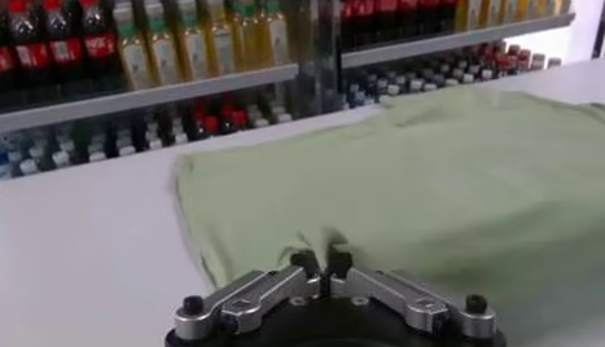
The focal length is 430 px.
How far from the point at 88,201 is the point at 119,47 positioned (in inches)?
24.85

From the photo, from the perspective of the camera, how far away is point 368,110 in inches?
25.86

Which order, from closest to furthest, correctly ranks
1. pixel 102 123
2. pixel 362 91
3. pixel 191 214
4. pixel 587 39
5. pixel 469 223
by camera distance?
pixel 469 223
pixel 191 214
pixel 102 123
pixel 362 91
pixel 587 39

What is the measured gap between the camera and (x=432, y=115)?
0.61 metres

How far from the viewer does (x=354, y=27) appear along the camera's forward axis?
117.7 centimetres

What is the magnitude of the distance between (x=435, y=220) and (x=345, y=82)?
1079mm

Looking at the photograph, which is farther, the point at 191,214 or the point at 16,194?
the point at 16,194

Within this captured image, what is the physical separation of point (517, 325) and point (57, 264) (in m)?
0.39

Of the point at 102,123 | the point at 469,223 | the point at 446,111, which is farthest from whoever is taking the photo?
the point at 102,123

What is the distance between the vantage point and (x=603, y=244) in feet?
1.18

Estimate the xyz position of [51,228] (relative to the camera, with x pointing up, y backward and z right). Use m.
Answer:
(-0.057, -0.437, -0.260)

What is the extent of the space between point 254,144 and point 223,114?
63.9 cm

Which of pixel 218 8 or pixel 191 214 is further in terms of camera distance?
pixel 218 8

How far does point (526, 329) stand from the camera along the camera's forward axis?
0.30m

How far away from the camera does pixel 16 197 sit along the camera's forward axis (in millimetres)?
493

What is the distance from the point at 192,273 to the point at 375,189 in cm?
20.0

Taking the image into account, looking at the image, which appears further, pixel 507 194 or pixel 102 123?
pixel 102 123

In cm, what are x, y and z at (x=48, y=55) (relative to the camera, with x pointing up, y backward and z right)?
(26.6, -93.4, -57.2)

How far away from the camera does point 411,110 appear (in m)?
0.62

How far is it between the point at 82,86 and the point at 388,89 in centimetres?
85.0

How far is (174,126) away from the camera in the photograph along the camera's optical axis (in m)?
1.19

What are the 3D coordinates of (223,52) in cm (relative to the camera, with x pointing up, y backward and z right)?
(30.5, -106.3, -20.0)

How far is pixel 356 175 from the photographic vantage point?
47.6 centimetres
